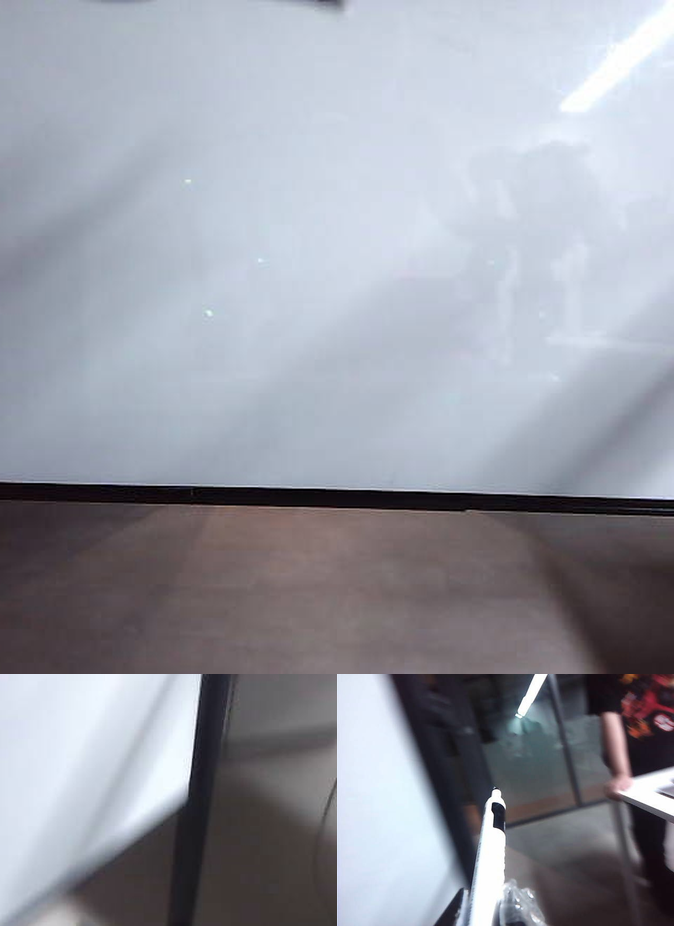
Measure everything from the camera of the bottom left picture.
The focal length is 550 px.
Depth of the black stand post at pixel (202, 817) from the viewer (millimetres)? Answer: About 753 millimetres.
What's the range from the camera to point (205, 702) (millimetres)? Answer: About 624 millimetres.
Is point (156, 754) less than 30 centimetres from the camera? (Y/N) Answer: N.
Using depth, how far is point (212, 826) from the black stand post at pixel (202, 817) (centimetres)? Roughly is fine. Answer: About 91 centimetres.
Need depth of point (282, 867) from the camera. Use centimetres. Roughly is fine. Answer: About 155 centimetres.
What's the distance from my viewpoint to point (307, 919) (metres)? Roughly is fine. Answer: About 1.41 metres.
